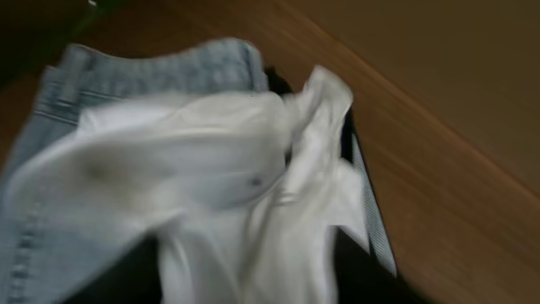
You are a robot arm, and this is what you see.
**Question:** lateral offset of the white cloth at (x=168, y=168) from the gripper fingers (mm)?
**Answer:** Close to 71 millimeters left.

**Question:** Quick one: depth of the white cloth (mm)?
**Answer:** Its depth is about 270 millimeters.

